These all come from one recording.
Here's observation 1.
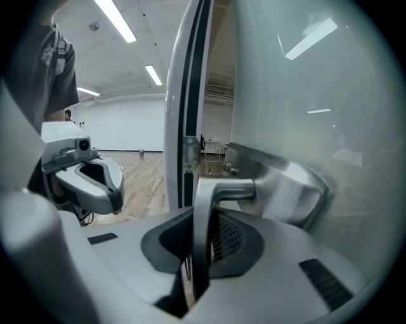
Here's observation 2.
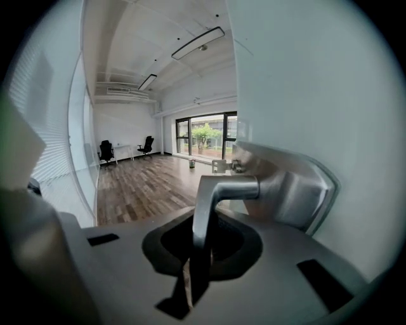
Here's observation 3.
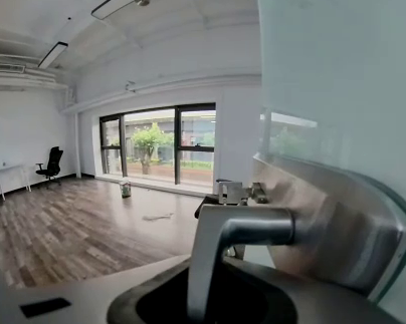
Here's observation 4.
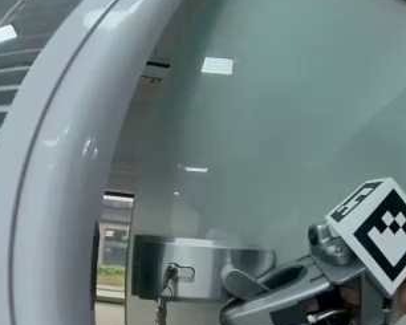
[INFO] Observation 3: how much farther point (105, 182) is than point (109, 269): 2.80 m
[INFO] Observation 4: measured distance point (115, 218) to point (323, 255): 4.11 m
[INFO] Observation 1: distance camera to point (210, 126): 5.04 m
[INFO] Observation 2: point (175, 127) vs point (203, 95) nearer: Point (203, 95)
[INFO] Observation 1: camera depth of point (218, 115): 4.94 m
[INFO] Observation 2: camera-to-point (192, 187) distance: 2.04 m
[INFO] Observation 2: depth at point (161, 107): 4.76 m
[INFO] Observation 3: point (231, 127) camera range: 2.66 m
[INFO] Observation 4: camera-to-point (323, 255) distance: 0.14 m
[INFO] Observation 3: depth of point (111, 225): 1.80 m
